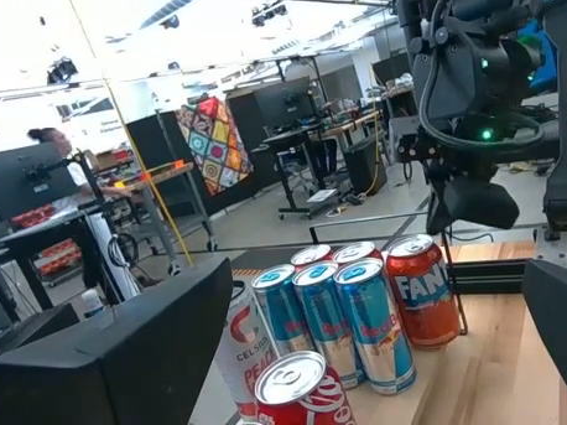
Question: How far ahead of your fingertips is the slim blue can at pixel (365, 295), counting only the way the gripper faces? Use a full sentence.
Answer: Moving straight along its axis, the tool tip reaches the level of the slim blue can at pixel (365, 295) after 23.6 cm.

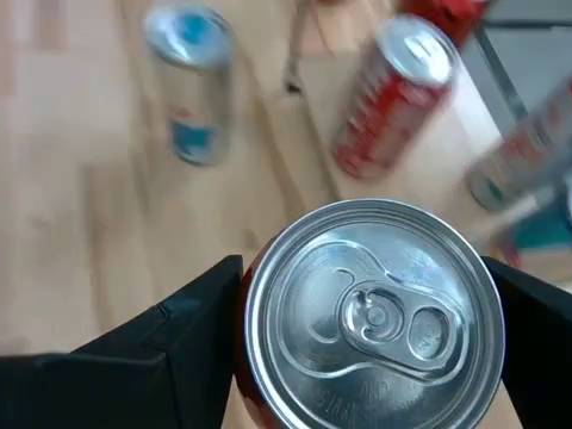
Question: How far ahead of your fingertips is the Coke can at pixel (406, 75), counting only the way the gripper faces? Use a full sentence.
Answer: Moving straight along its axis, the tool tip reaches the level of the Coke can at pixel (406, 75) after 15.4 cm.

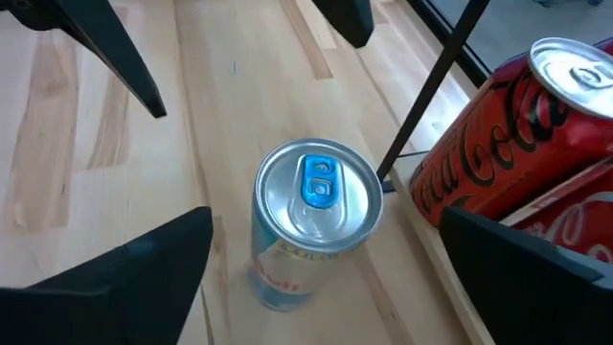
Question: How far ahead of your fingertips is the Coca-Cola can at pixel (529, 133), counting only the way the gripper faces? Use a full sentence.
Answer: Moving straight along its axis, the tool tip reaches the level of the Coca-Cola can at pixel (529, 133) after 4.1 cm.

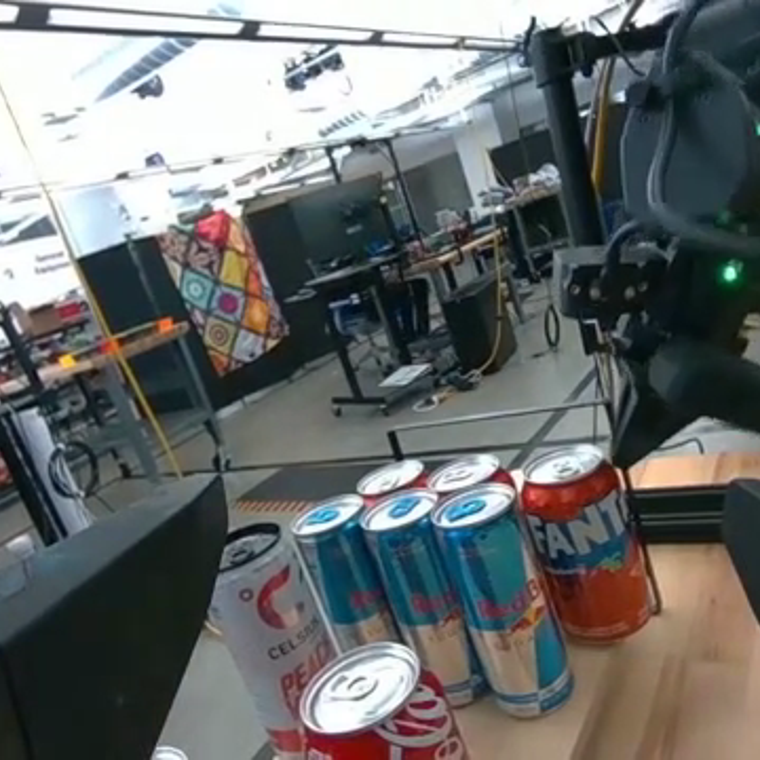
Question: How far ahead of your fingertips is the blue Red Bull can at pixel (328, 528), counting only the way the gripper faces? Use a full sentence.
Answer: Moving straight along its axis, the tool tip reaches the level of the blue Red Bull can at pixel (328, 528) after 28.7 cm.

